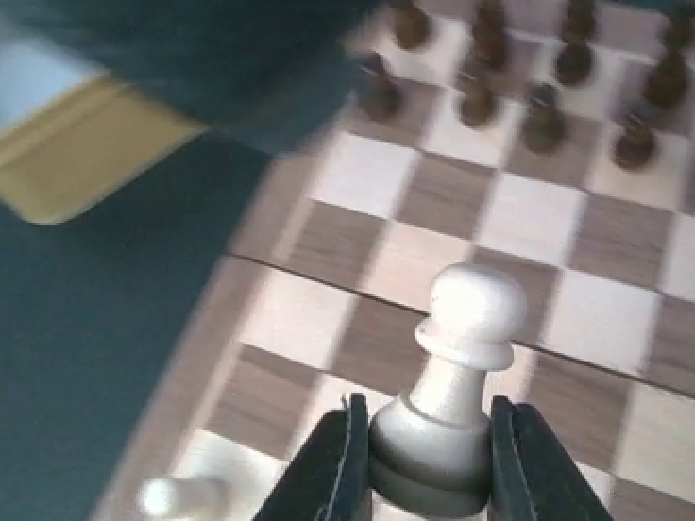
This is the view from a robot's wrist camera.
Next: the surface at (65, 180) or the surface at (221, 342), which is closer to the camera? the surface at (221, 342)
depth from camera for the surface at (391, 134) approx. 10.8 in
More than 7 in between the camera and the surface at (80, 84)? yes
